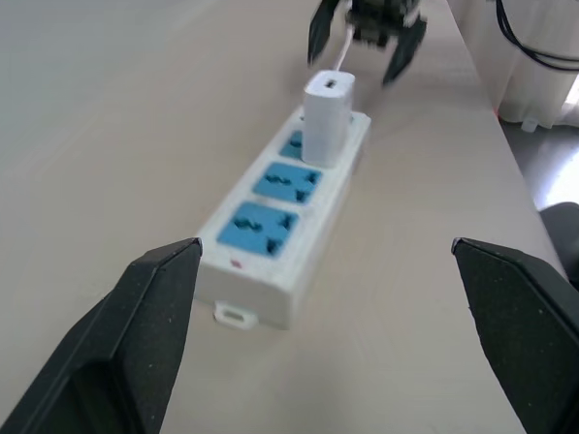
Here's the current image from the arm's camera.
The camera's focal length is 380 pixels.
<question>From this vantage point, how far off is the white charger near column 328, row 117?</question>
<answer>The camera is separated from the white charger near column 328, row 117 by 0.212 m.</answer>
<question>Is the power strip near column 282, row 213 at less than 0.09 m from the camera? (yes/no)</question>
<answer>No</answer>
<question>Roughly how far is the white charger near column 328, row 117 from point column 235, row 69 in the actual scene?</question>
<answer>The vector from the white charger near column 328, row 117 to point column 235, row 69 has a length of 0.237 m.</answer>
<question>what is the distance from camera to point column 46, row 267 minus the distance to point column 552, row 294</question>
<answer>The additional distance from the camera to point column 46, row 267, beyond point column 552, row 294, is 0.141 m.</answer>
<question>How far away from the viewer does point column 172, row 263 sit?</question>
<answer>Relative to the camera, point column 172, row 263 sits at a depth of 0.082 m.</answer>
